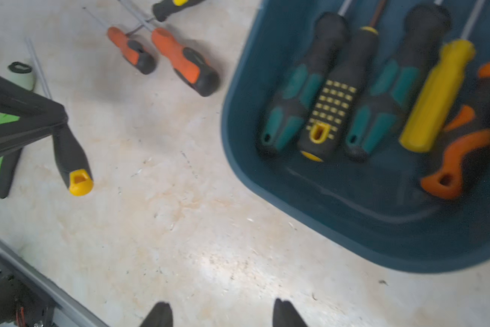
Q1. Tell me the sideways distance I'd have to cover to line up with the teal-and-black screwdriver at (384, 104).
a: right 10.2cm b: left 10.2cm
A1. a: right 10.2cm

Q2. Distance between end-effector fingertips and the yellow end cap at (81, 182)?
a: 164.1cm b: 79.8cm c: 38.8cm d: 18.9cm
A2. d: 18.9cm

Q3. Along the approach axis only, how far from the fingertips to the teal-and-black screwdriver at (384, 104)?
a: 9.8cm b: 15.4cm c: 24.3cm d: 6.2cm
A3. a: 9.8cm

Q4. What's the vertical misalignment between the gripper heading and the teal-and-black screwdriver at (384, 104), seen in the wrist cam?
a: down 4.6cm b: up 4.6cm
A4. b: up 4.6cm

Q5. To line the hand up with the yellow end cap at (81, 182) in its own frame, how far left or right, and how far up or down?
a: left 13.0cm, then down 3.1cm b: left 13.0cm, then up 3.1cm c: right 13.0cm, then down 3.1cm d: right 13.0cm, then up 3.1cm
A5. a: left 13.0cm, then down 3.1cm

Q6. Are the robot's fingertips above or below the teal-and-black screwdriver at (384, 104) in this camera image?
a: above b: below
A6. b: below

